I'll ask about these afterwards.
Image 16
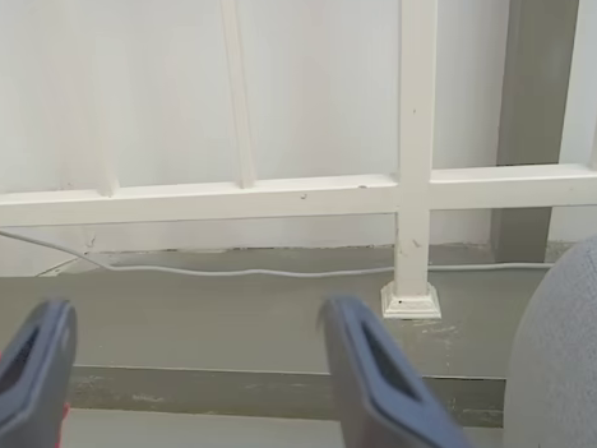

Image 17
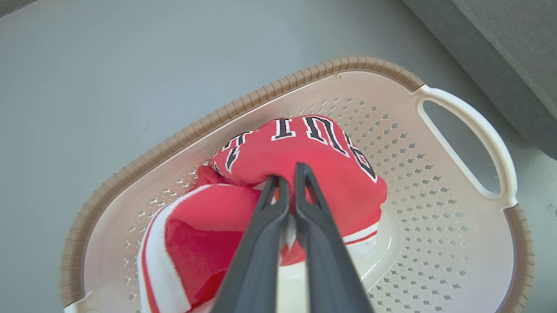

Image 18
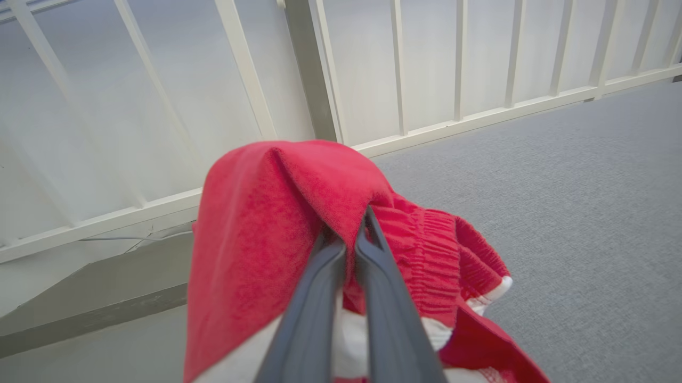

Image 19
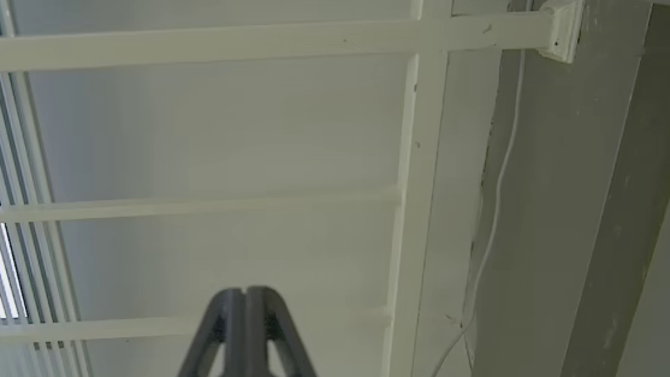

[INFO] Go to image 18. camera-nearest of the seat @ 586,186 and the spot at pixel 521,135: The seat @ 586,186.
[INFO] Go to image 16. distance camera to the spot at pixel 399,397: 0.088 m.
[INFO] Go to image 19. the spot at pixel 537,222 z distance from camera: 0.843 m.
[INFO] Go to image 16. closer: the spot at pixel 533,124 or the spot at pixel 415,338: The spot at pixel 415,338.
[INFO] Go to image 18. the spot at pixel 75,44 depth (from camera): 0.680 m.
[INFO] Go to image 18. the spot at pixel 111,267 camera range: 0.801 m.
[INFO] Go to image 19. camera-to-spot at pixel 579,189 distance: 0.746 m.
